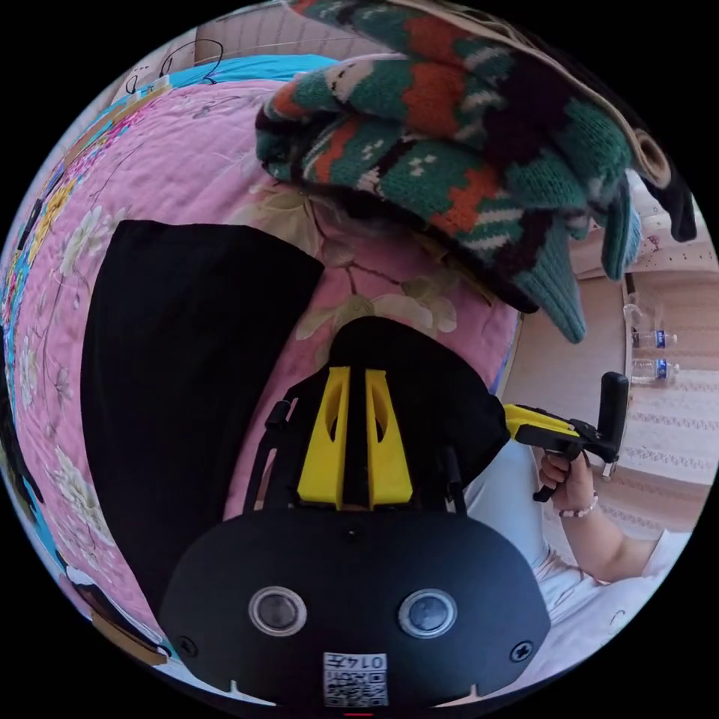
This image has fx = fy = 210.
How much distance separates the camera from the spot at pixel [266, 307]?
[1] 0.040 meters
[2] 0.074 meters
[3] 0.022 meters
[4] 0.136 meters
4
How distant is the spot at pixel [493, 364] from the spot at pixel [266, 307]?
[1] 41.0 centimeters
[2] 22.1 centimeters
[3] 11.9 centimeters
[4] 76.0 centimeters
2
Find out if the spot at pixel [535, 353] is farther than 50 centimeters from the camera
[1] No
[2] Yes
2
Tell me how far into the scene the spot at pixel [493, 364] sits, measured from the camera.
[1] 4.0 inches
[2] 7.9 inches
2
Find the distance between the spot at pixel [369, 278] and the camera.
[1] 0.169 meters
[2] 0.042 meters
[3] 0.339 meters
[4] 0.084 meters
1
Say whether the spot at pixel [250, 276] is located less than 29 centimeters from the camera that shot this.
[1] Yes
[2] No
1
